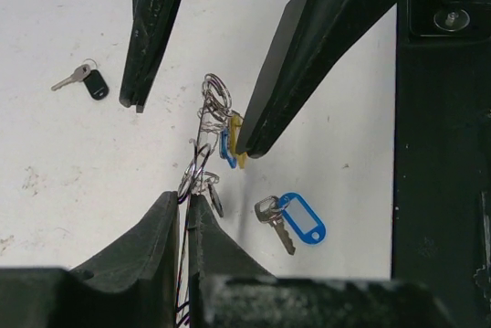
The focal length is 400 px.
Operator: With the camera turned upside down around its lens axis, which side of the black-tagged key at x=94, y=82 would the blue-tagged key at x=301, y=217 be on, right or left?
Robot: left
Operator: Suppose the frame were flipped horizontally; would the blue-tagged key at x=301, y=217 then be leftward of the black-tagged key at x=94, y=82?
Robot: yes
